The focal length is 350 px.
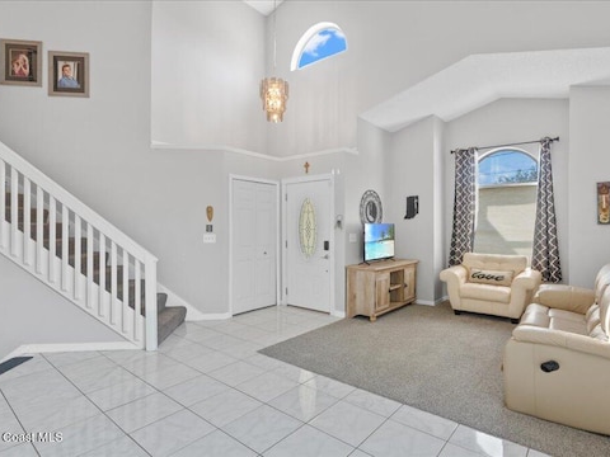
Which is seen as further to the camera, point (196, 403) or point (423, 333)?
point (423, 333)

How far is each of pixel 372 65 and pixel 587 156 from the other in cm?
307

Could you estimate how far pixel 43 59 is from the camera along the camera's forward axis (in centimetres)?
463

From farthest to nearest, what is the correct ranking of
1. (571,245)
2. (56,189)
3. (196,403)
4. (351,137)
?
(351,137) → (571,245) → (56,189) → (196,403)

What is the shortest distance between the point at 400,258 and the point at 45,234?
493cm

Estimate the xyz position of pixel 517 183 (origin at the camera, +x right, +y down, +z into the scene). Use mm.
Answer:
(3330, -702, 5269)

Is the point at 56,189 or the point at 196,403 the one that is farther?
the point at 56,189

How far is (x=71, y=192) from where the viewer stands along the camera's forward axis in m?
4.66

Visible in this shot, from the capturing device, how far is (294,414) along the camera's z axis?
95.4 inches

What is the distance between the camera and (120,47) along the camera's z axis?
15.8 ft

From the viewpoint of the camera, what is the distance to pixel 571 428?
2146 mm

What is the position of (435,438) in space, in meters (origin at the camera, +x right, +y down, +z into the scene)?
(0.80, 1.28, 2.10)

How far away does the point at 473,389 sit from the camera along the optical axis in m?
2.69

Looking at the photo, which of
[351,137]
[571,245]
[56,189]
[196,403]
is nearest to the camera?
[196,403]

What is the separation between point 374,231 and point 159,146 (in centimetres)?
318

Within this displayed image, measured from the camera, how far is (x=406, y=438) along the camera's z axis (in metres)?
2.11

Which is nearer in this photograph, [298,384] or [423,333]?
[298,384]

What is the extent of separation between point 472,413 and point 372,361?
1086 mm

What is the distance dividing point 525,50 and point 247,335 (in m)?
4.45

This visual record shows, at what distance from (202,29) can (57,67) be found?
2.27 metres

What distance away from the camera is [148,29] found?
4893 mm

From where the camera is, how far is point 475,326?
4326mm

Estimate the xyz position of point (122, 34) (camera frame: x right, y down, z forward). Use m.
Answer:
(-2.39, -2.56, 4.83)
